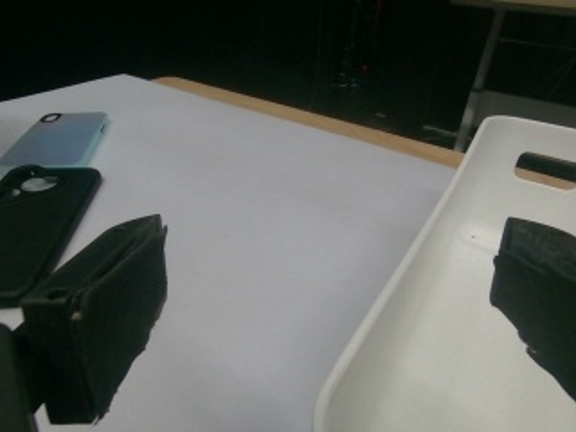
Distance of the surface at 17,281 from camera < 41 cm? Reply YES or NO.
YES

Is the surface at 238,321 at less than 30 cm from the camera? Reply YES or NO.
YES

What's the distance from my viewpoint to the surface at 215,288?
25.5 cm

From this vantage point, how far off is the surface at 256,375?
20.5 cm

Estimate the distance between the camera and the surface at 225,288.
25.5 cm

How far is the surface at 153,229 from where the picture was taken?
9.2 cm

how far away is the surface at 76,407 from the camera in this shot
6.7 cm

